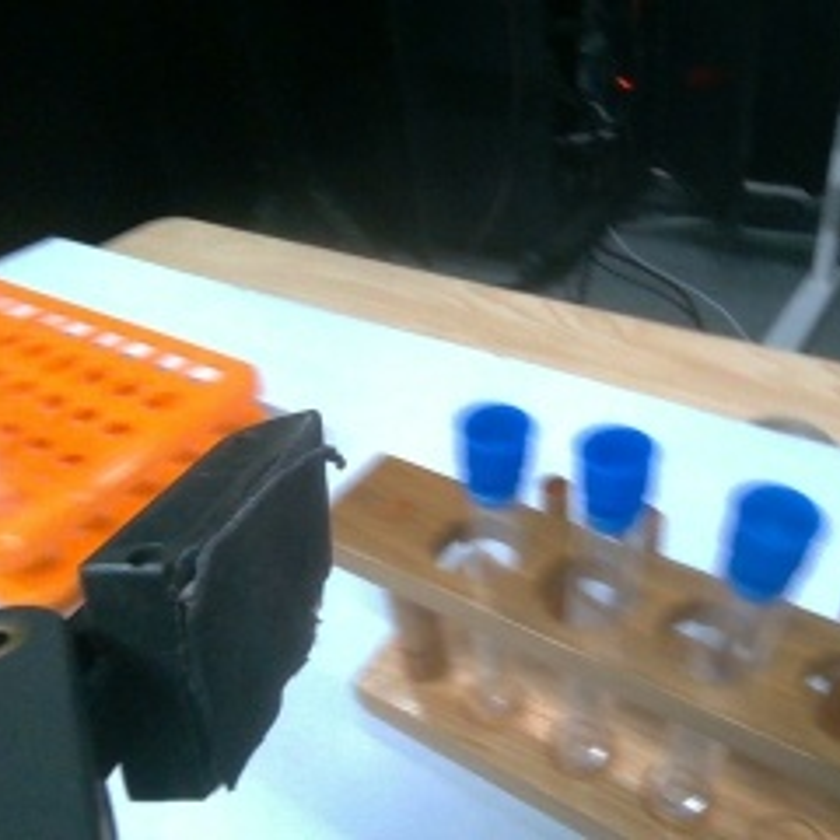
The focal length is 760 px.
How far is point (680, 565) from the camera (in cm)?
17.8
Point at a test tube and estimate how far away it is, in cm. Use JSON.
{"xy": [726, 638], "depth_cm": 15.6}
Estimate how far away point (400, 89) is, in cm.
142.2
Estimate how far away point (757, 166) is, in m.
2.087
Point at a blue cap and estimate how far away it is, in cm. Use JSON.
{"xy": [778, 516], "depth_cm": 13.7}
